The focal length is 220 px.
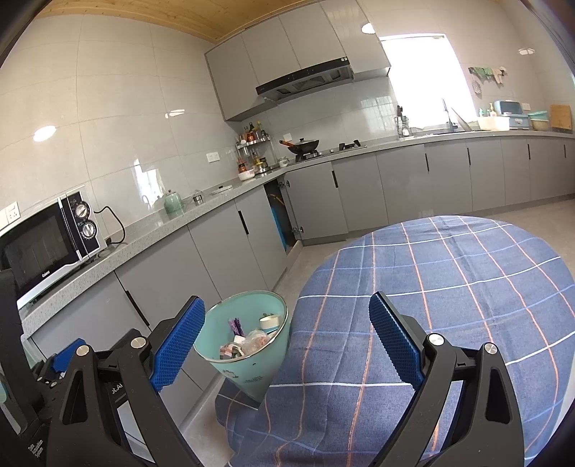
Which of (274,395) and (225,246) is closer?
(274,395)

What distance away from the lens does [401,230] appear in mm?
542

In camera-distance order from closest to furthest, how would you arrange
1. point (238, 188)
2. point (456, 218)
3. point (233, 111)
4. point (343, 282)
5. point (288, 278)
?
1. point (343, 282)
2. point (456, 218)
3. point (238, 188)
4. point (288, 278)
5. point (233, 111)

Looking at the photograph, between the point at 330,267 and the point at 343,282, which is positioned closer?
the point at 343,282

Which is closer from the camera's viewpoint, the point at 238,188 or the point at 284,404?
the point at 284,404

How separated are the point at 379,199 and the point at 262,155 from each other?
57.00 inches

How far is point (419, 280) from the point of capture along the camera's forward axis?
35.6 cm

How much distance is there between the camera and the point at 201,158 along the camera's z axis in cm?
178.9

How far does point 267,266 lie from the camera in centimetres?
148.3

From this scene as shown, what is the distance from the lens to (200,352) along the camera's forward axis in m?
0.386

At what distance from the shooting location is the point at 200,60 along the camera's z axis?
5.804ft

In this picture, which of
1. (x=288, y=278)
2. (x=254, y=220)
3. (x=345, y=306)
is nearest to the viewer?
(x=345, y=306)

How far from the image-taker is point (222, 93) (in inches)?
78.83

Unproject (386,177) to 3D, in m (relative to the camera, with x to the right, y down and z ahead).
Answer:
(0.844, -0.486, 1.656)

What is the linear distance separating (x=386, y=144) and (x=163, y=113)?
1810mm

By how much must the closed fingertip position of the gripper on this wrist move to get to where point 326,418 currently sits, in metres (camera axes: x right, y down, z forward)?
(0.048, 0.175, 0.060)

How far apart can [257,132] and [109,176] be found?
1.682 metres

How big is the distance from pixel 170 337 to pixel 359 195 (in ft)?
6.218

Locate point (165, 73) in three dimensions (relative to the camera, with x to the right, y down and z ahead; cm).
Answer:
(-105.8, -145.4, 136.6)

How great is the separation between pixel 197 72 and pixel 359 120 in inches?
70.92

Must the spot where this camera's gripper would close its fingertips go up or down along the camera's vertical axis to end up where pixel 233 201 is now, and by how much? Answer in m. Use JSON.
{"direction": "up", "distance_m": 0.231}

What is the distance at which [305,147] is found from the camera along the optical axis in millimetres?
1952

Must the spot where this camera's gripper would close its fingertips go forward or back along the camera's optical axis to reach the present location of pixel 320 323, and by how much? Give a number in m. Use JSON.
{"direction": "forward", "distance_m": 0.208}

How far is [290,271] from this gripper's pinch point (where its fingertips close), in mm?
1686

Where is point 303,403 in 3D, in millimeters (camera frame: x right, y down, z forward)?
(26, 224, 235)

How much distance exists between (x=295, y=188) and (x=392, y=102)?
141.1 centimetres

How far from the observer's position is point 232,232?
1.184 m
